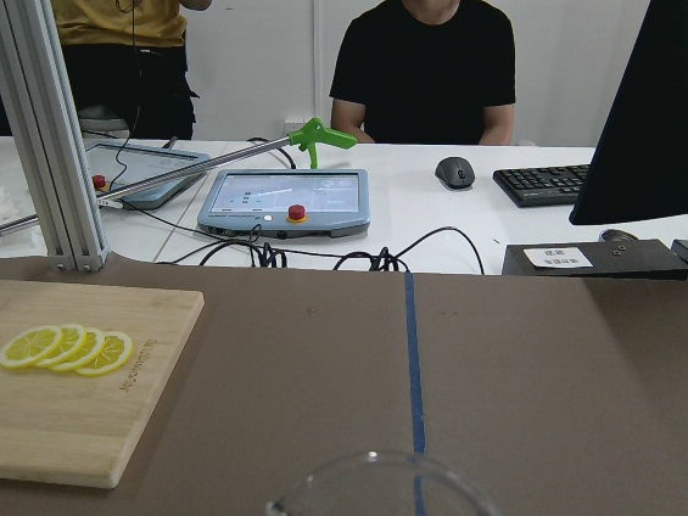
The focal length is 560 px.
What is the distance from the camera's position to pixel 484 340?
589 mm

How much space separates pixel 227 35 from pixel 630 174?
206.2cm

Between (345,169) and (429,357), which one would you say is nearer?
(429,357)

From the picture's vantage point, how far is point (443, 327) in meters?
0.604

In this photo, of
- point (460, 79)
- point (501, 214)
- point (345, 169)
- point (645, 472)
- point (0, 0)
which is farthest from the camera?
point (460, 79)

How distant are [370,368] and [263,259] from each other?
277 millimetres

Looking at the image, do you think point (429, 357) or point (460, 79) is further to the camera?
point (460, 79)

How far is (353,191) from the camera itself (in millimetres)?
1041

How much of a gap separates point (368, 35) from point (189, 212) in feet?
2.462

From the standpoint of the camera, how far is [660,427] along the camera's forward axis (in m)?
0.496

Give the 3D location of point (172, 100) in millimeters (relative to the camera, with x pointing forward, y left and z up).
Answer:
(1453, 449, 412)

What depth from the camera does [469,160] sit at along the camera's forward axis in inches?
48.97

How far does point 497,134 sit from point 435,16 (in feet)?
1.139

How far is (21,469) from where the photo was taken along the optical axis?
0.436 metres

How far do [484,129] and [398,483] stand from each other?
130.2 centimetres

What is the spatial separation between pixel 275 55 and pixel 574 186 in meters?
1.680

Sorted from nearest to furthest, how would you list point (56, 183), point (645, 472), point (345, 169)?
point (645, 472) → point (56, 183) → point (345, 169)

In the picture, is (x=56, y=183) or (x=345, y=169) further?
(x=345, y=169)

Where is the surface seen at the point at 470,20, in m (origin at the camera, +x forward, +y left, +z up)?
(1.430, -0.324, 0.609)

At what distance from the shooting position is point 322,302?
640 millimetres

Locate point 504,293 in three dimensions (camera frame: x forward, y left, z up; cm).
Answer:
(65.5, -18.6, -4.1)

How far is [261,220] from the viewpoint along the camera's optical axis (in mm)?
947

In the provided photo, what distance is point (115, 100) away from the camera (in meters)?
1.581
